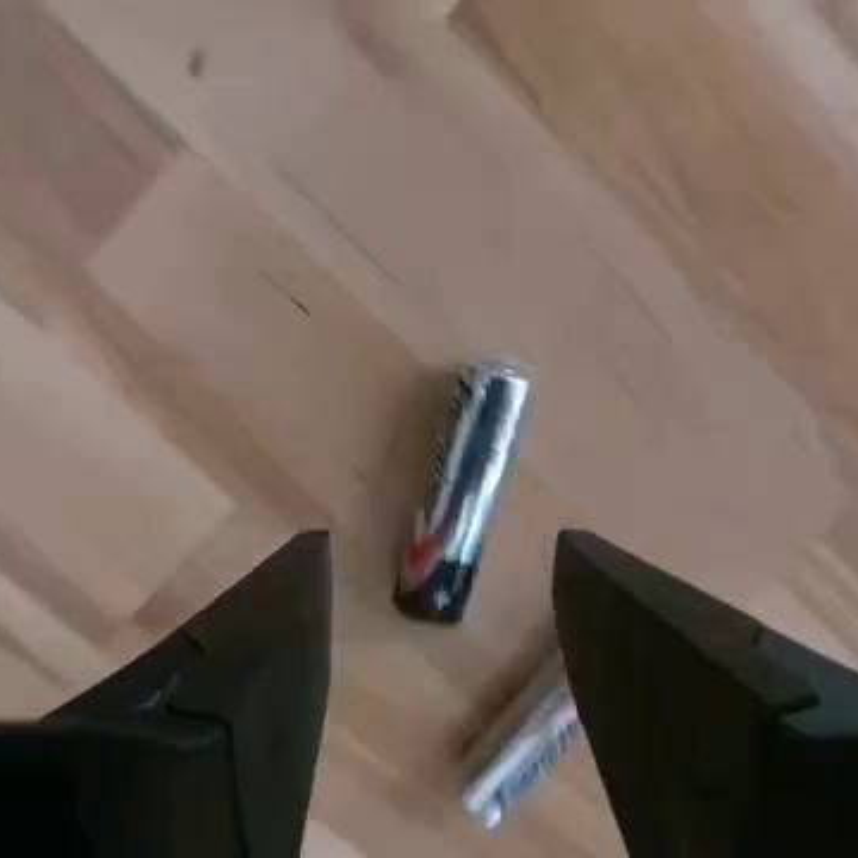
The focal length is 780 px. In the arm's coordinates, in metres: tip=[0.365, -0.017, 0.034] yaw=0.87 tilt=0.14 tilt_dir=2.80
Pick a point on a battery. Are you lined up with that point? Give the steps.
Battery: at (480, 432)
Going straight down, the gripper lands at: (448, 494)
Gap right in the picture ~ 0.005 m
Gap up in the picture ~ 0.011 m
Picture right, in the arm's axes = (cos(yaw), sin(yaw)) = (cos(0.87), sin(0.87)) = (0.645, 0.764)
Picture up, in the arm's axes = (-sin(yaw), cos(yaw)) = (-0.764, 0.645)
Move = gap right * picture right + gap up * picture up = 0.005 * (0.645, 0.764) + 0.011 * (-0.764, 0.645) = (-0.005, 0.011) m
Goal = tip + move = (0.365, -0.017) + (-0.005, 0.011) = (0.360, -0.006) m
Distance to move = sqrt((-0.005)**2 + 0.011**2) = 0.012 m
Lined up (within 0.02 m)? 0.012 < 0.02, so yes
